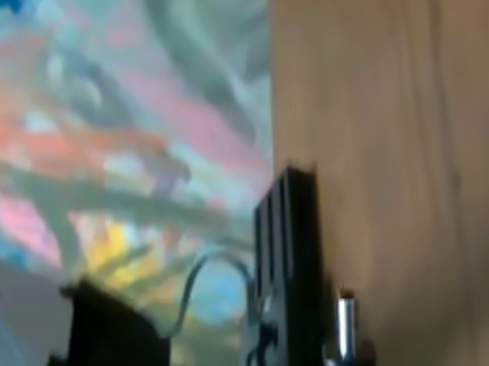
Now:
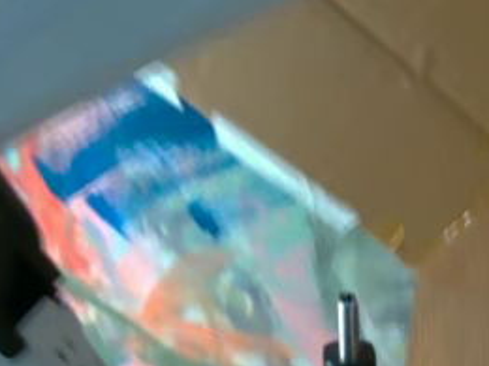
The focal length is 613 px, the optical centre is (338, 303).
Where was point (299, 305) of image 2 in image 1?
[152, 77]
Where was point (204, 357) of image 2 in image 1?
[71, 172]
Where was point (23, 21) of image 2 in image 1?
out of view
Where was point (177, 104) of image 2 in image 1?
out of view
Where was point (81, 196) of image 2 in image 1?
out of view
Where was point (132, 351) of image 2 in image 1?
out of view
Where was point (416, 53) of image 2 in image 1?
out of view
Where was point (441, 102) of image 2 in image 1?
out of view
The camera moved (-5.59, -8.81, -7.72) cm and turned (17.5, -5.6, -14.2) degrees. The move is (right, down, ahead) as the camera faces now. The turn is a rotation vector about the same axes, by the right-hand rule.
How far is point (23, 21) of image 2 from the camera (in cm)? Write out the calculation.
Match in image 1: out of view, so can't triangulate
Depth by eye ≈ 19.9 cm
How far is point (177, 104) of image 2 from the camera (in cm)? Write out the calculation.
Match in image 1: out of view, so can't triangulate
Depth by eye ≈ 80.9 cm
